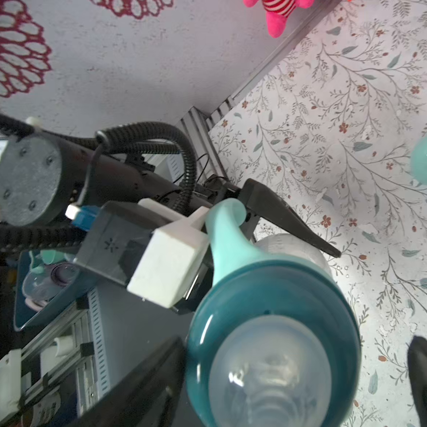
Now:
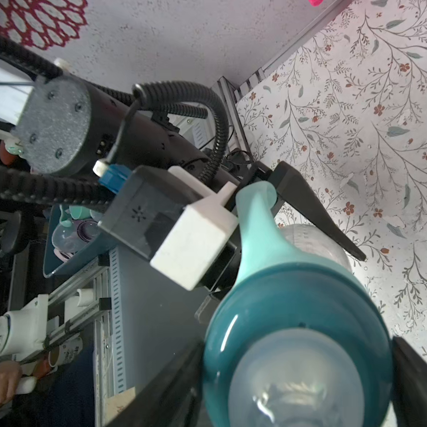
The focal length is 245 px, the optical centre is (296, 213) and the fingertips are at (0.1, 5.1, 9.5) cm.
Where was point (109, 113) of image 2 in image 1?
[79, 163]
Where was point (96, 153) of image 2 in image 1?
[69, 201]
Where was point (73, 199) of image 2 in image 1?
[48, 243]
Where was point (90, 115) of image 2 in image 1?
[62, 167]
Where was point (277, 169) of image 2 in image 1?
[245, 187]
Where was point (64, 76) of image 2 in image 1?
[36, 133]
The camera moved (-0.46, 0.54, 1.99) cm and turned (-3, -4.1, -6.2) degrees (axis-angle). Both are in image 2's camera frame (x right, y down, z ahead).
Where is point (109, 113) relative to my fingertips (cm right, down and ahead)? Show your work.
Match in image 1: (79, 163)
Lens distortion: small, but non-square pixels can throw off triangulation
Estimated depth ≈ 14.6 cm
Right of the camera ≈ -11.2 cm
Down from the camera ≈ -5.5 cm
From the fingertips = (right, down, depth) - fingertips = (-11.2, -5.5, 14.6) - (0.1, 5.1, 9.5) = (-11.3, -10.6, 5.1) cm
Is that point where the fingertips would close? no
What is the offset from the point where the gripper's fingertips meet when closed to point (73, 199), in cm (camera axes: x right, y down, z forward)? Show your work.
Match in image 1: (48, 243)
Lens distortion: small
Without the rotation = (48, 243) rotated by (3, 4.1, 6.2) degrees = (81, 204)
Disparity in x = 81 - 73 = 8 px, too small to triangulate
Estimated depth ≈ 12.4 cm
Right of the camera = (x - centre x) × depth / focal length = (73 - 296) × 12.4 / 245 = -11.3 cm
Down from the camera = (y - centre y) × depth / focal length = (199 - 213) × 12.4 / 245 = -0.7 cm
From the fingertips = (right, down, depth) - fingertips = (-11.3, -0.7, 12.4) - (0.1, 5.1, 9.5) = (-11.4, -5.8, 2.9) cm
Is that point where the fingertips would close? no
